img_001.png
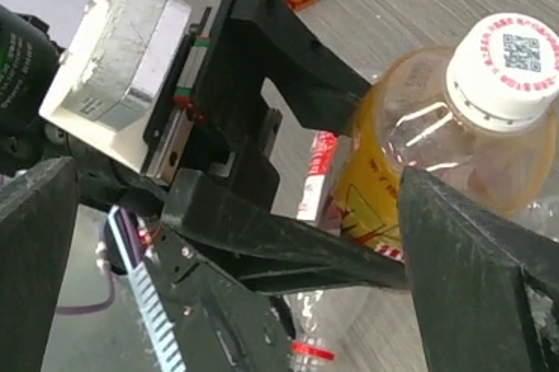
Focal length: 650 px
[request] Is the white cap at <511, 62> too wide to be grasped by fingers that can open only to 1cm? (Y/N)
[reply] Y
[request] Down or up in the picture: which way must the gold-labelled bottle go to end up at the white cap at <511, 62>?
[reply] up
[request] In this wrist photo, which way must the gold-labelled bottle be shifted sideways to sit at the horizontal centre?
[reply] left
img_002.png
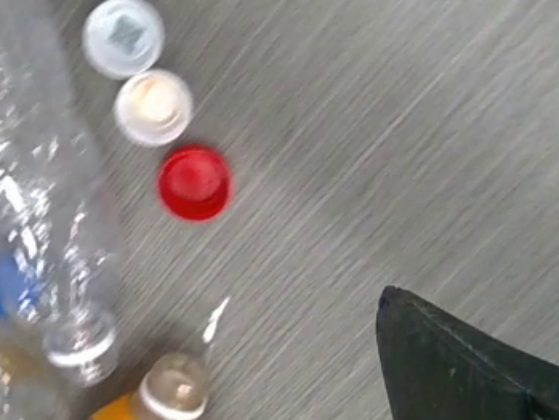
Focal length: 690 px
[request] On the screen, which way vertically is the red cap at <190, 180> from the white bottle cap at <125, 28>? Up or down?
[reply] down
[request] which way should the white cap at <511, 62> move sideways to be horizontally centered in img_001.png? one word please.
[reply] left
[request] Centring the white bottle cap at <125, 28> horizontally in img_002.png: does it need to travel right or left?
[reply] right
